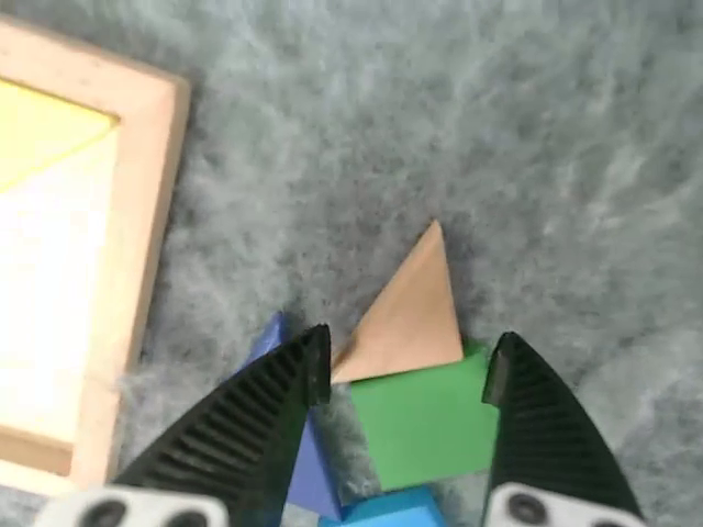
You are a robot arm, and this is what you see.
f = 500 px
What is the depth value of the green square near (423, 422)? about 12.9 centimeters
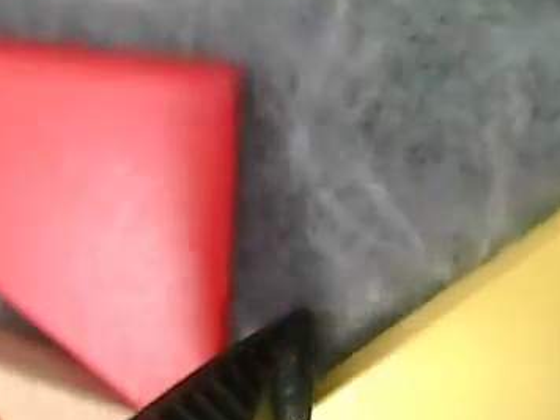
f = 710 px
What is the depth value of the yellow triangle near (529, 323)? about 10.2 centimeters
